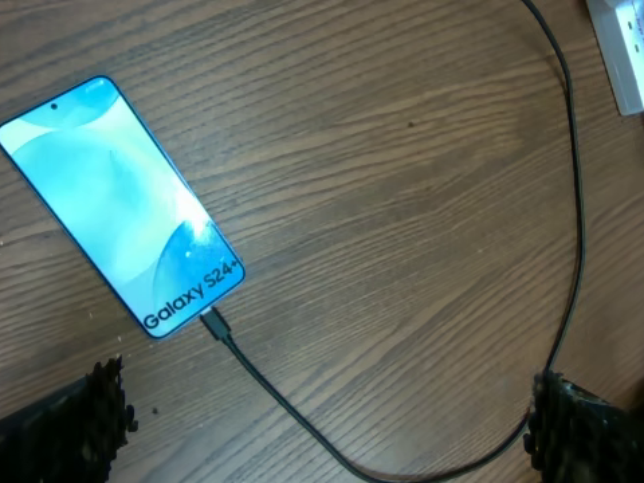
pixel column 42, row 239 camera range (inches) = 10.5
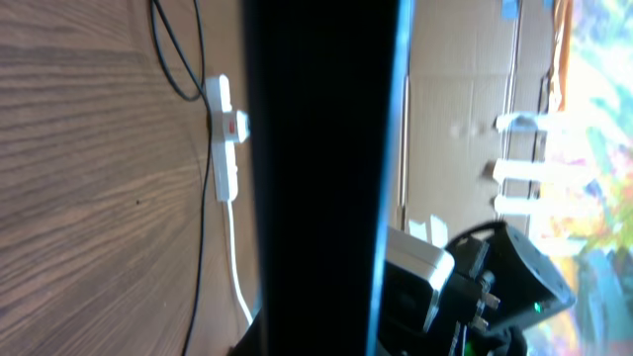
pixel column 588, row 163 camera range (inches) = 38.7
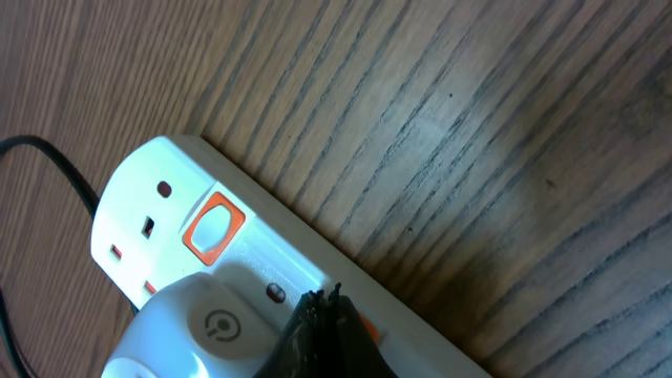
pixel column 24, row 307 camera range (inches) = 8.9
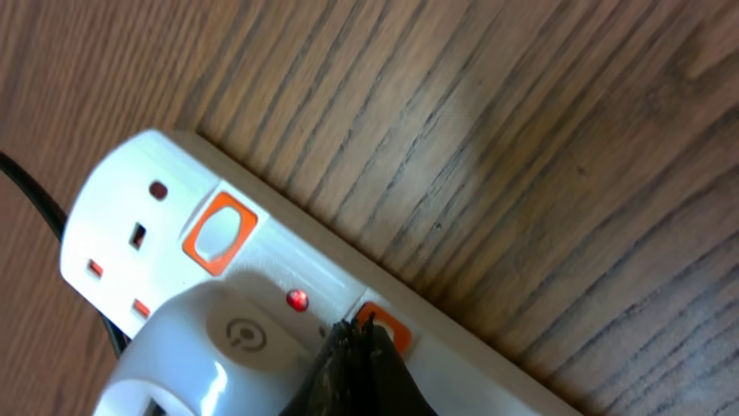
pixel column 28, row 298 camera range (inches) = 7.0
